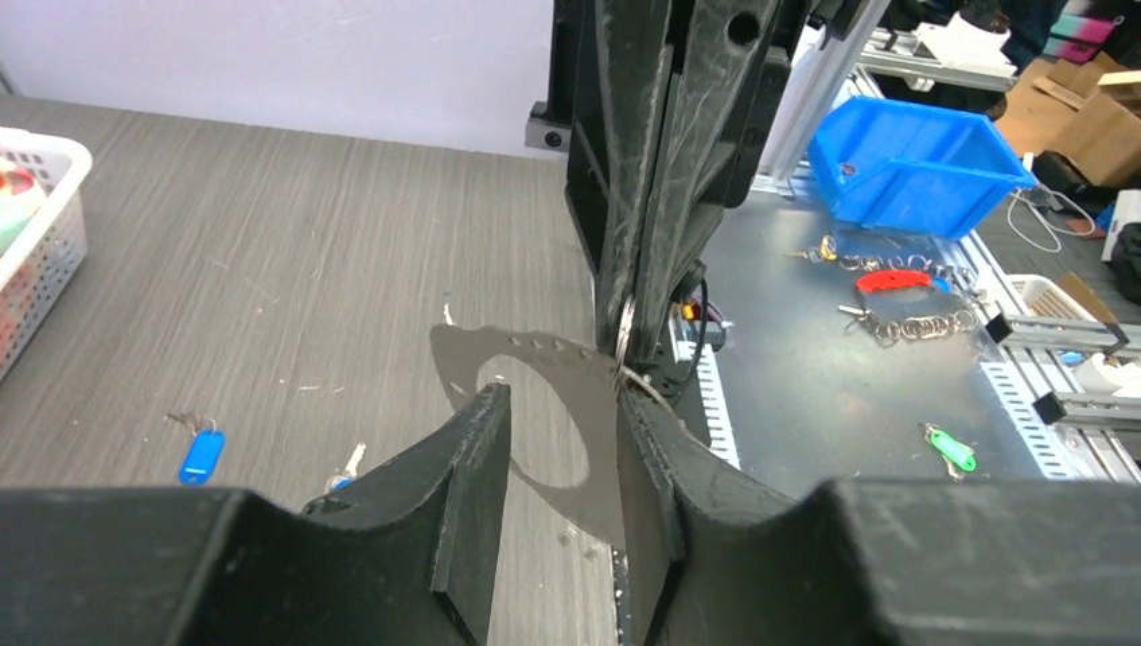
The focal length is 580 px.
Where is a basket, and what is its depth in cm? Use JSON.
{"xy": [41, 259], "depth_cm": 47.8}
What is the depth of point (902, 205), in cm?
77.7
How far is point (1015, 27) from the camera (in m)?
1.15
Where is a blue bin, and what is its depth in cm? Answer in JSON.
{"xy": [916, 167], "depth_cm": 72.3}
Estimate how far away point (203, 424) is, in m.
0.48
